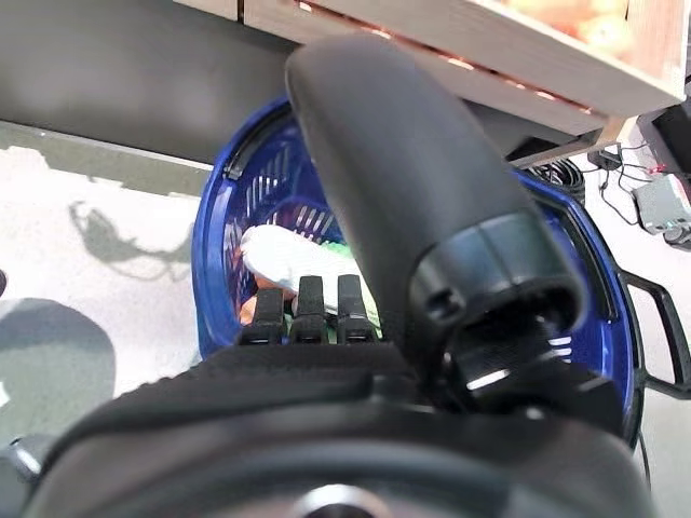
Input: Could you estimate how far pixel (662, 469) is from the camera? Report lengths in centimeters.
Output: Depth: 70.0 cm.
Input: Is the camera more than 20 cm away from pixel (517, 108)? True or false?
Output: True
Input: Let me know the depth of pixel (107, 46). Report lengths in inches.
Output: 14.9 in or so.
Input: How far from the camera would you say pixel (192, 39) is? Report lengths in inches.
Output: The depth is 14.1 in.
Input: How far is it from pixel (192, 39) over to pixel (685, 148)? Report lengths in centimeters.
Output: It comes to 169.5 cm.
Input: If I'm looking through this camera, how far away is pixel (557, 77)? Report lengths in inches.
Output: That's 12.8 in.
